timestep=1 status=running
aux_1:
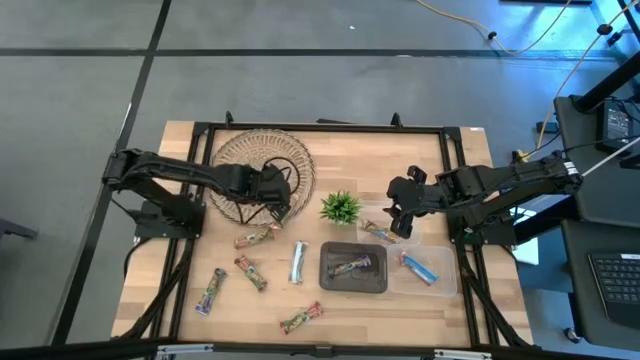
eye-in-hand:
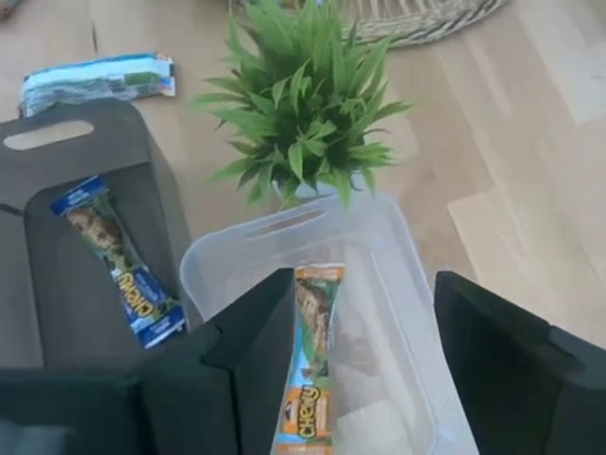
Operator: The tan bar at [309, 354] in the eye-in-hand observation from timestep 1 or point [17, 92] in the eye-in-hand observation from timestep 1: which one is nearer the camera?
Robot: tan bar at [309, 354] in the eye-in-hand observation from timestep 1
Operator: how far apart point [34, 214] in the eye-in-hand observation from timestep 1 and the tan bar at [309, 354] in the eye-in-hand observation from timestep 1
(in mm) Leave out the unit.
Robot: 238
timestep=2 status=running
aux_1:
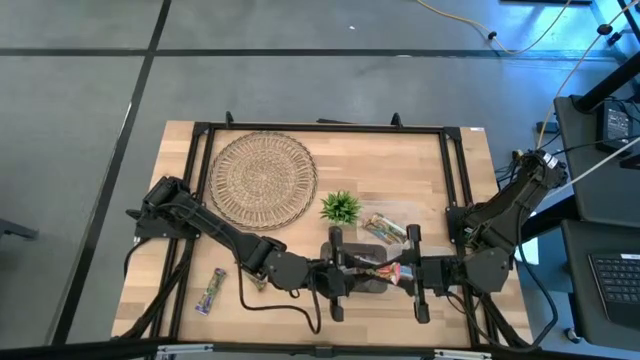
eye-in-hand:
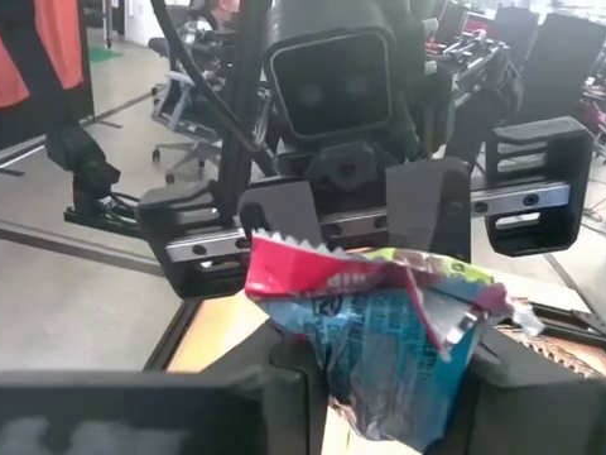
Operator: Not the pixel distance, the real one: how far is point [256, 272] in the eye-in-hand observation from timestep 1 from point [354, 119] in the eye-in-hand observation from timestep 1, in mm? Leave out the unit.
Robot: 148
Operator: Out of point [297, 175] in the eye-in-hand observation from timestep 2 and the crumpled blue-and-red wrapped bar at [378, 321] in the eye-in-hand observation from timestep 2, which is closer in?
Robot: crumpled blue-and-red wrapped bar at [378, 321] in the eye-in-hand observation from timestep 2
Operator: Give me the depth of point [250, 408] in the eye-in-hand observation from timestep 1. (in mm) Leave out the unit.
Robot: 65
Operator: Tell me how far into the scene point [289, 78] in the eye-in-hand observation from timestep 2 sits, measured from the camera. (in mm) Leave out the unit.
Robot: 154
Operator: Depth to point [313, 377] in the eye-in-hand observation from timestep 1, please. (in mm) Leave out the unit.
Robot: 271
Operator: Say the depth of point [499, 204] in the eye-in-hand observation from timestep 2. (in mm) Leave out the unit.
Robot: 157
